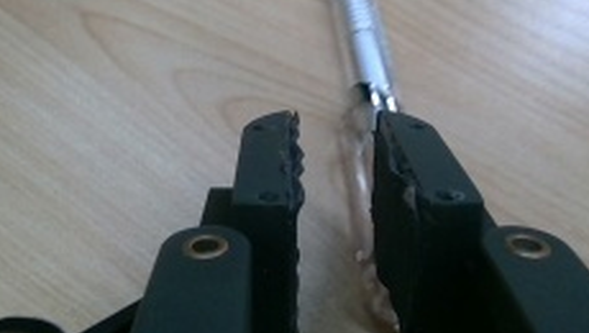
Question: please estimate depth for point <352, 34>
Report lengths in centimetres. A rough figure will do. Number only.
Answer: 14

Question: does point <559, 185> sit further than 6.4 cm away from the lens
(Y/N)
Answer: Y

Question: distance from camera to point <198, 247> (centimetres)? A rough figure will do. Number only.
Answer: 7

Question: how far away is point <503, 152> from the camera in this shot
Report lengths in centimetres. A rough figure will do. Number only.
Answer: 14

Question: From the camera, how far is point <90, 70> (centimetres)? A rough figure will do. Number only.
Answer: 13

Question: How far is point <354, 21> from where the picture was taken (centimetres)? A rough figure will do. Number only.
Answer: 15

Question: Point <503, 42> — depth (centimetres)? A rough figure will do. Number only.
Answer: 16

